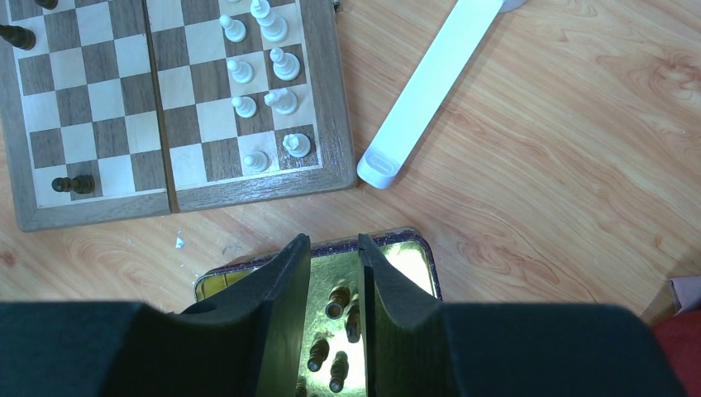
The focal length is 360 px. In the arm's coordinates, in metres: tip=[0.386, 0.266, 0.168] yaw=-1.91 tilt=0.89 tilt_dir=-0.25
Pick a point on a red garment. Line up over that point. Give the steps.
Red garment: at (678, 332)
Going straight down, the gripper lands at: (359, 222)
Gap right in the picture ~ 0.224 m
Gap up in the picture ~ -0.073 m
Picture right, in the arm's axes = (cos(yaw), sin(yaw)) = (cos(-1.91), sin(-1.91)) = (-0.333, -0.943)
Picture up, in the arm's axes = (-sin(yaw), cos(yaw)) = (0.943, -0.333)
Move = gap right * picture right + gap up * picture up = 0.224 * (-0.333, -0.943) + (-0.073) * (0.943, -0.333) = (-0.143, -0.187) m
Goal = tip + move = (0.386, 0.266) + (-0.143, -0.187) = (0.243, 0.079) m
Length of the move = sqrt((-0.143)**2 + (-0.187)**2) = 0.235 m
Lined up already (within 0.02 m)? 0.235 >= 0.02, so no
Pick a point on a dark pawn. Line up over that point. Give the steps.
Dark pawn: at (81, 185)
Going straight down, the gripper lands at: (359, 222)
Gap right in the picture ~ -0.220 m
Gap up in the picture ~ 0.028 m
Picture right, in the arm's axes = (cos(yaw), sin(yaw)) = (cos(-1.91), sin(-1.91)) = (-0.333, -0.943)
Picture up, in the arm's axes = (-sin(yaw), cos(yaw)) = (0.943, -0.333)
Move = gap right * picture right + gap up * picture up = -0.220 * (-0.333, -0.943) + 0.028 * (0.943, -0.333) = (0.100, 0.198) m
Goal = tip + move = (0.386, 0.266) + (0.100, 0.198) = (0.486, 0.464) m
Length of the move = sqrt(0.100**2 + 0.198**2) = 0.222 m
Lined up already (within 0.02 m)? 0.222 >= 0.02, so no
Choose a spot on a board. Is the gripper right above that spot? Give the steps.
Board: at (122, 86)
Going straight down, the gripper lands at: (359, 222)
Gap right in the picture ~ -0.189 m
Gap up in the picture ~ 0.108 m
Picture right, in the arm's axes = (cos(yaw), sin(yaw)) = (cos(-1.91), sin(-1.91)) = (-0.333, -0.943)
Picture up, in the arm's axes = (-sin(yaw), cos(yaw)) = (0.943, -0.333)
Move = gap right * picture right + gap up * picture up = -0.189 * (-0.333, -0.943) + 0.108 * (0.943, -0.333) = (0.165, 0.142) m
Goal = tip + move = (0.386, 0.266) + (0.165, 0.142) = (0.551, 0.408) m
Length of the move = sqrt(0.165**2 + 0.142**2) = 0.218 m
Lined up (within 0.02 m)? 0.218 >= 0.02, so no
